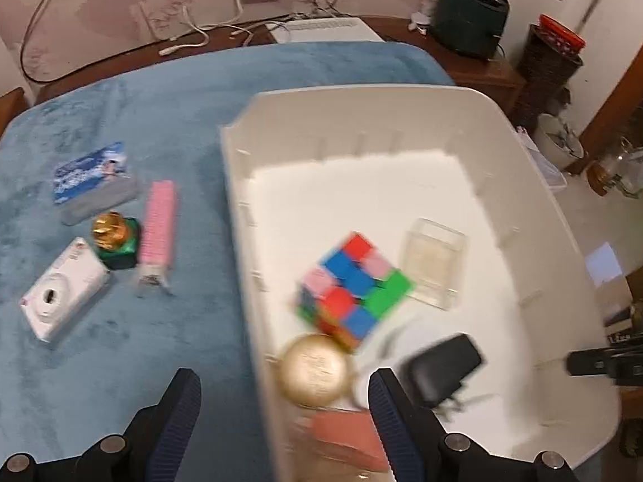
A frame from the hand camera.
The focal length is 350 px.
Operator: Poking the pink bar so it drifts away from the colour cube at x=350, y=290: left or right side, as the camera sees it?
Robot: right
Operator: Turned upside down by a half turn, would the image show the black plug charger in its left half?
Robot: yes
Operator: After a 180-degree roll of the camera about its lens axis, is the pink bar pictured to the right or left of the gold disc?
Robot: right
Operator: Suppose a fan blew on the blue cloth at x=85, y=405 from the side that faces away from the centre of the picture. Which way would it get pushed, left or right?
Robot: right
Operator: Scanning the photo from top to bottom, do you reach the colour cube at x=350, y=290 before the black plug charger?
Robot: yes
